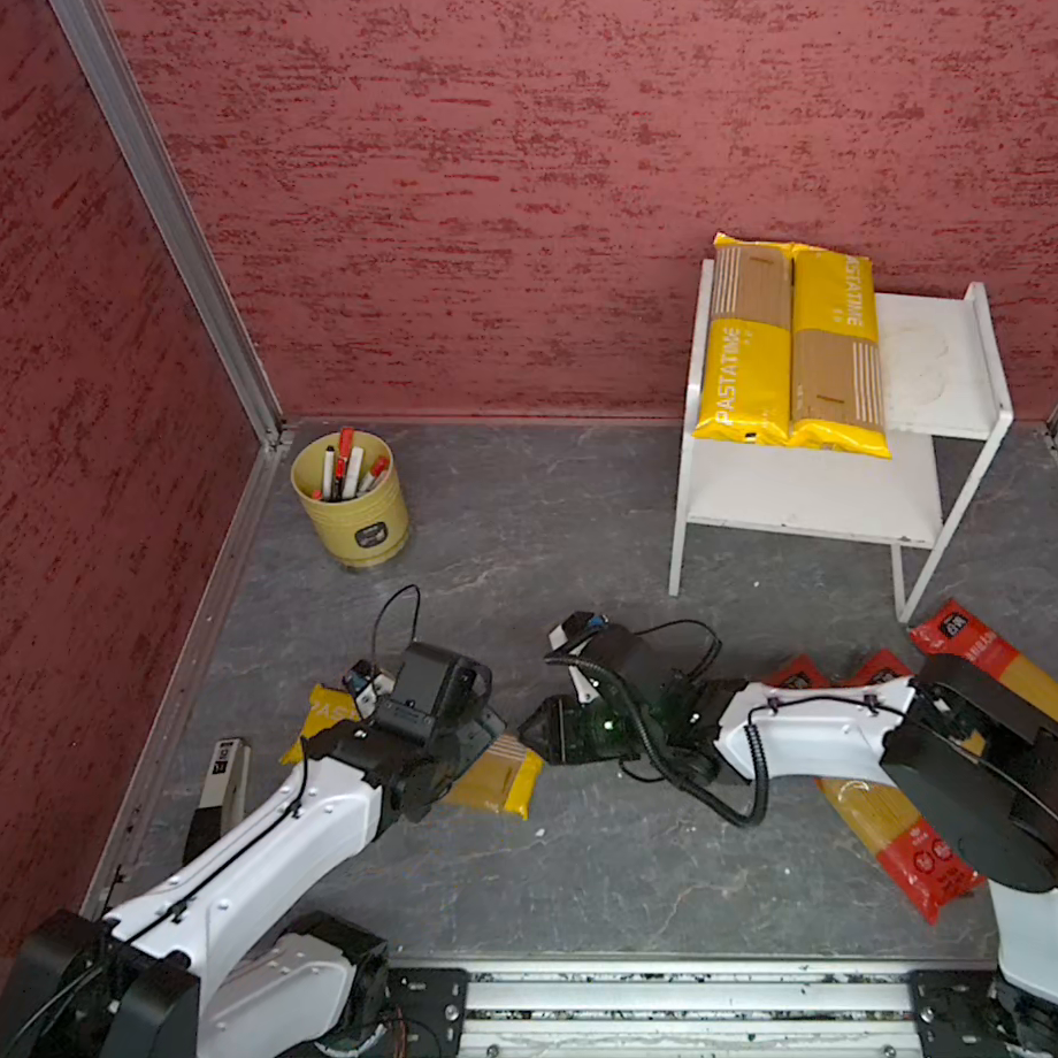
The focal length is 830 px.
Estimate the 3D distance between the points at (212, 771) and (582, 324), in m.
0.683
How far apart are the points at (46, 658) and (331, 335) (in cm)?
53.8
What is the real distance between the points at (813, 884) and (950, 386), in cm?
51.0
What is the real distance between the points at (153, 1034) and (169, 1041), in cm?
1.2
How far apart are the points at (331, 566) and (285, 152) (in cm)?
49.2
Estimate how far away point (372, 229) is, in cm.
101.7
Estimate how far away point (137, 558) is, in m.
0.947
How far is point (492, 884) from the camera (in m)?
0.827
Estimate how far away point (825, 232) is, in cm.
101.2
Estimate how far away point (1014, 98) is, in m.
0.894
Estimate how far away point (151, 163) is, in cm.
93.0
